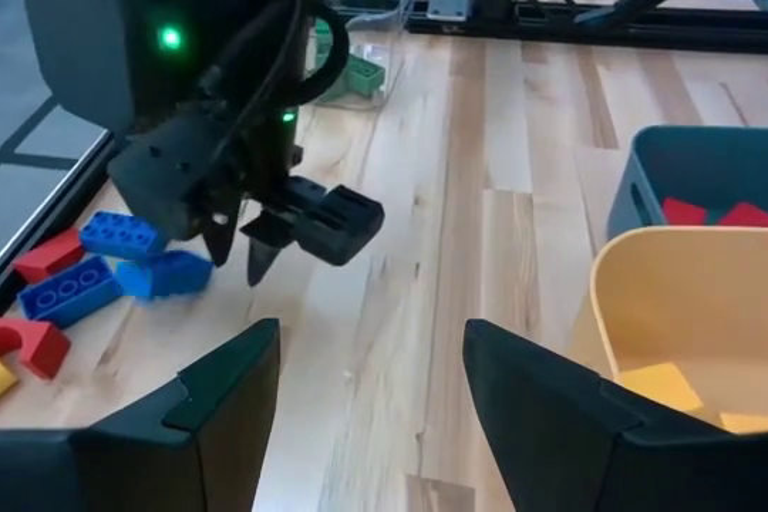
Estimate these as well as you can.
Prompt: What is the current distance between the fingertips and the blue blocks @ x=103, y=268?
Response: 0.311 meters

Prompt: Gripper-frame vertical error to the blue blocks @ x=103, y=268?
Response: down by 0.072 meters

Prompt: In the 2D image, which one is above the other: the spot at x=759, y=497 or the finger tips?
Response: the finger tips

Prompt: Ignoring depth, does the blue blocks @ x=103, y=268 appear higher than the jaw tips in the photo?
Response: yes

